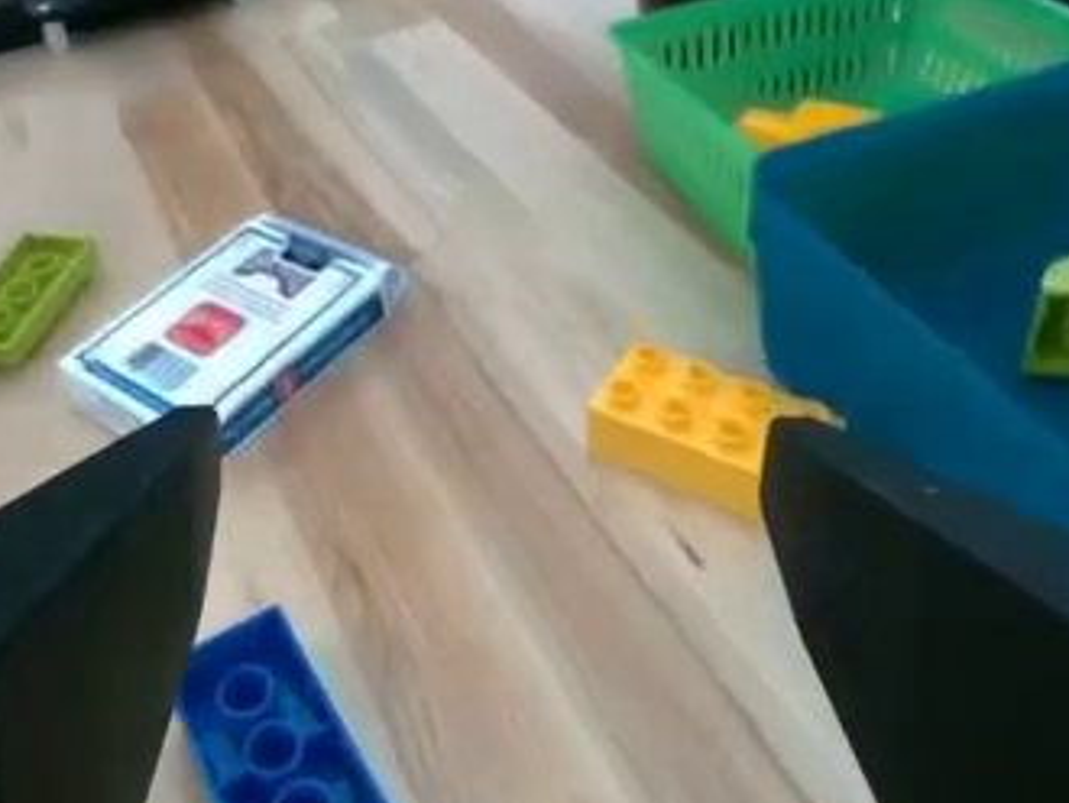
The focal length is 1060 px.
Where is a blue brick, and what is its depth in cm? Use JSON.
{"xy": [276, 726], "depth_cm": 23.6}
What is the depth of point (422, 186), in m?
0.44
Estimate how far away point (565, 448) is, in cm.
32.0
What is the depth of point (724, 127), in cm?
34.2
